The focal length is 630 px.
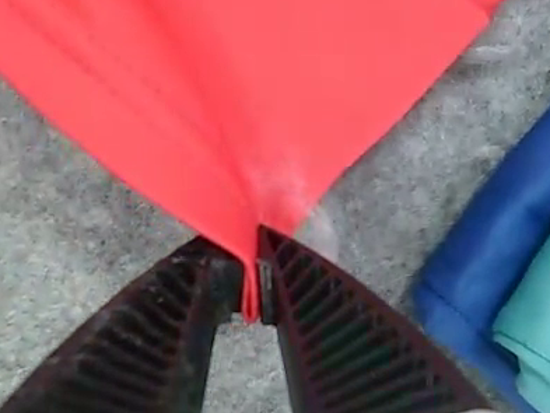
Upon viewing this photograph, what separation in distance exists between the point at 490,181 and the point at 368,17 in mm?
66

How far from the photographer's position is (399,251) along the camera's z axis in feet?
0.650

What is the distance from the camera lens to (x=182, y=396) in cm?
9.5

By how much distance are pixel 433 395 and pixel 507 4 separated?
0.135m

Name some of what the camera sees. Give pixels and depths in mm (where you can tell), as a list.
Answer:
- red shirt (228,13)
- blue shirt (535,178): 182 mm

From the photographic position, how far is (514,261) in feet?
0.591

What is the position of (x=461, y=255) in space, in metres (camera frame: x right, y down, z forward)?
(0.054, 0.014, 0.184)

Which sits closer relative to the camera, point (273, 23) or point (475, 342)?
point (273, 23)

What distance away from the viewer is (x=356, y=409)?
3.42 inches

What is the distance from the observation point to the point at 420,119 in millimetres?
187

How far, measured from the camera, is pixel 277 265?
0.122 metres

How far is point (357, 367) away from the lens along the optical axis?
0.094 m

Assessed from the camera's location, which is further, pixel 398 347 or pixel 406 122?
pixel 406 122

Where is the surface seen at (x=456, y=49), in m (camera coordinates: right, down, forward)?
(0.049, -0.042, 0.167)

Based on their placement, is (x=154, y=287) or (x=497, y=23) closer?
(x=154, y=287)

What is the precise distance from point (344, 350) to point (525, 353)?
8.7cm

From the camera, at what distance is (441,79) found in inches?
7.27

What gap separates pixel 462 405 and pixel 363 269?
112 mm
